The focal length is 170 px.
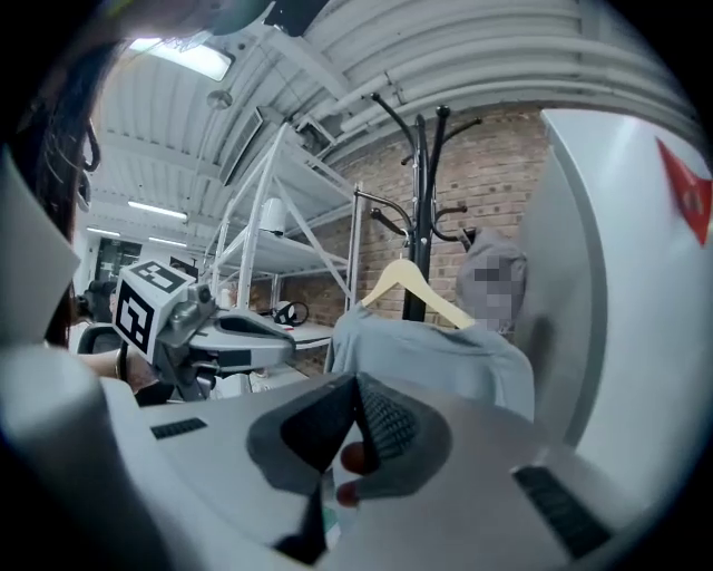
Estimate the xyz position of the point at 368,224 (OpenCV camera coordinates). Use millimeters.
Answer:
(62, -401, 1073)

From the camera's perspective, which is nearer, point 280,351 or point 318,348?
point 280,351

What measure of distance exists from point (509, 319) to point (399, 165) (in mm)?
1159

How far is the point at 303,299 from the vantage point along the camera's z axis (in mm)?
1404

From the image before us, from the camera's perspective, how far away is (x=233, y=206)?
0.992m

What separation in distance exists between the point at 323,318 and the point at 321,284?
25.7cm

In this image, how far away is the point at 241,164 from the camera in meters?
1.397

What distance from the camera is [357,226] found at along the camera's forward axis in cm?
99.9

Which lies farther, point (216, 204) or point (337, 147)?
point (216, 204)

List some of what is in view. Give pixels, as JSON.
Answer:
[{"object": "garment", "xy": [429, 350]}]

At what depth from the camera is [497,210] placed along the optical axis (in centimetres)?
63.7

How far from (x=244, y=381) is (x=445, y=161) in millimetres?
1454

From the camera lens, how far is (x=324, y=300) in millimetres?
1248

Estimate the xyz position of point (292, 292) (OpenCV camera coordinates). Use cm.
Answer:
(-62.1, 6.8, 151.6)

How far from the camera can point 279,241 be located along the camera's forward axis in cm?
64.4

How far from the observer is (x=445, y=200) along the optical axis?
2.614 feet

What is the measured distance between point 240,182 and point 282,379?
2.260m

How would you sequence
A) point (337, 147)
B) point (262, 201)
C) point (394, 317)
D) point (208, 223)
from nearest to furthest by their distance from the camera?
point (262, 201)
point (394, 317)
point (337, 147)
point (208, 223)
